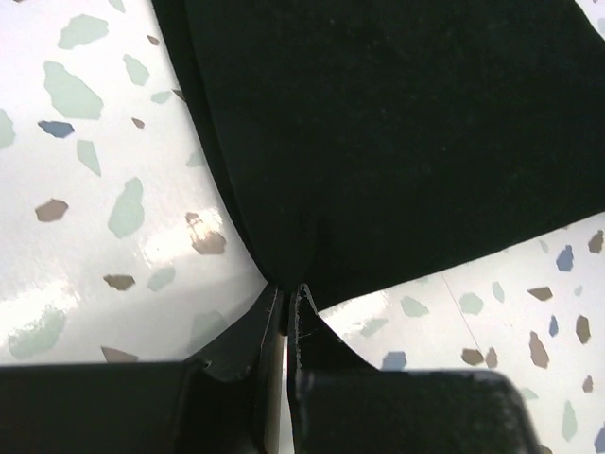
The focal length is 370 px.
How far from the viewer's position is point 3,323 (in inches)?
4.86

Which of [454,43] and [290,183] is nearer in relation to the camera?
[290,183]

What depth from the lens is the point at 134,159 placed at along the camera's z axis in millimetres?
146

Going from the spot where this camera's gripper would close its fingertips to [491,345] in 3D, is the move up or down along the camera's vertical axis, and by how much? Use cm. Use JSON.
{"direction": "down", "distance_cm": 3.6}

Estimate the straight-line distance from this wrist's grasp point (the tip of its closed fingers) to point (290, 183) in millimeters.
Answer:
46

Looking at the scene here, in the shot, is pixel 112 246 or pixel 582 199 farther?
pixel 582 199

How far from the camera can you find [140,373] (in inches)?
1.29

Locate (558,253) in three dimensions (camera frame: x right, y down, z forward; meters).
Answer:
(0.150, 0.014, 0.218)

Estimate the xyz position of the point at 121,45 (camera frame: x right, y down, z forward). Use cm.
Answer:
(-7.7, -7.6, 15.1)

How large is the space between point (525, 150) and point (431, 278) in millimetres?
94

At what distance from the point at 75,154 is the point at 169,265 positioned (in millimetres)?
55

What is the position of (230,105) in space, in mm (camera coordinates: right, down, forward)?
(-34, -54, 159)

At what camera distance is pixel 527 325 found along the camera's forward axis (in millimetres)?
202

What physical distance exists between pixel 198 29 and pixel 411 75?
0.107 metres

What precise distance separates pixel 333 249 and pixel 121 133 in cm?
9.9

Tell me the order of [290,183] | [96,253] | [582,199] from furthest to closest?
[582,199], [290,183], [96,253]

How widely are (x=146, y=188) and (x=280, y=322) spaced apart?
84 mm

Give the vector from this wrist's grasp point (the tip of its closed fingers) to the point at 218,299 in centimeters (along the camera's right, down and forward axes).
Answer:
(-2.8, 0.4, 0.0)

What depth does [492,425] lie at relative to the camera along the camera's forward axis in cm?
3.0

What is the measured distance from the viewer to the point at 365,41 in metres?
0.185

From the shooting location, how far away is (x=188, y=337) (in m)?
0.142

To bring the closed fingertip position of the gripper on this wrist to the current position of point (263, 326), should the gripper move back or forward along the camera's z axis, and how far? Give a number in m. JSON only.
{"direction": "back", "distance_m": 0.052}

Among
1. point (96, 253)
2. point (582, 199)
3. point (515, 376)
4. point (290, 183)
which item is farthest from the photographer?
point (582, 199)

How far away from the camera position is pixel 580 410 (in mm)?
205

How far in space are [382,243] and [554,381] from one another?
13.2 cm

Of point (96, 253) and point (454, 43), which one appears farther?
point (454, 43)

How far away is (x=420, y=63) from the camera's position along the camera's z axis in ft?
0.635
